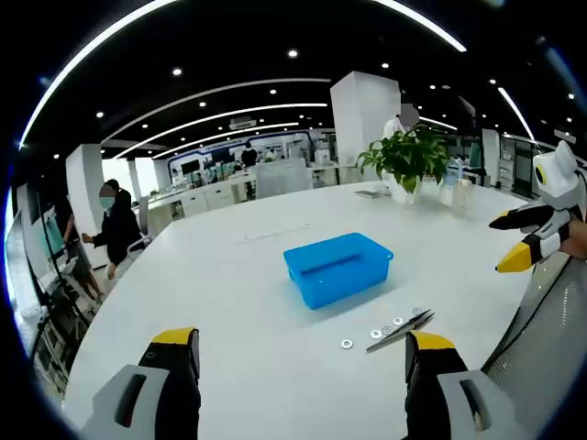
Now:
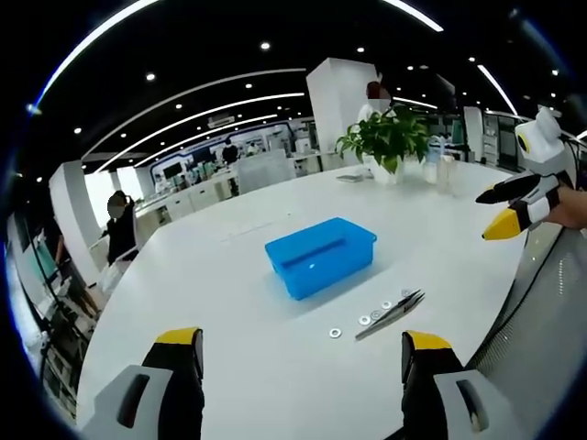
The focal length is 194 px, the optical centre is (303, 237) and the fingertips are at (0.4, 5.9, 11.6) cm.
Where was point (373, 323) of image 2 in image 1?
[384, 338]
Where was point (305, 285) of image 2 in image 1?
[321, 295]
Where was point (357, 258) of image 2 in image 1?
[372, 274]
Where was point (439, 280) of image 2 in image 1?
[450, 302]
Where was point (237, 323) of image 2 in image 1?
[248, 326]
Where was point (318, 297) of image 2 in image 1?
[333, 308]
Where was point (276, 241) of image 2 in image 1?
[295, 249]
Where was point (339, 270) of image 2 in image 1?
[355, 284]
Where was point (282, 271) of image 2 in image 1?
[299, 280]
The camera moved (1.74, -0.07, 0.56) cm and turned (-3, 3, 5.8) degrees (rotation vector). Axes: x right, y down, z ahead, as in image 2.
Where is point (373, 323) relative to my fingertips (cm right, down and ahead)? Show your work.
Same point in image 1: (384, 338)
Lens distortion: too large to triangulate
Depth ~ 22.5 cm
Right of the camera ~ 9.2 cm
Down from the camera ~ 11.4 cm
Offset = (right, down, depth) - fingertips = (9.2, 11.4, 22.5) - (0.4, 5.9, 11.6) = (8.8, 5.5, 10.9) cm
Would the fingertips close on that exact spot? no
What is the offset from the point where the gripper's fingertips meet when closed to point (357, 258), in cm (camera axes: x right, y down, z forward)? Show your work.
Same point in image 1: (372, 274)
Lens distortion: small
With the camera's turn undone = (372, 274) rotated by (3, -3, -5.8) degrees = (363, 257)
Shift in x = 363 - 357 = 6 px, too small to triangulate
Depth ~ 31.0 cm
Right of the camera ~ 8.8 cm
Down from the camera ~ 3.6 cm
Offset = (right, down, depth) - fingertips = (8.8, 3.6, 31.0) - (0.4, 5.9, 11.6) = (8.4, -2.3, 19.4) cm
Would the fingertips close on that exact spot? no
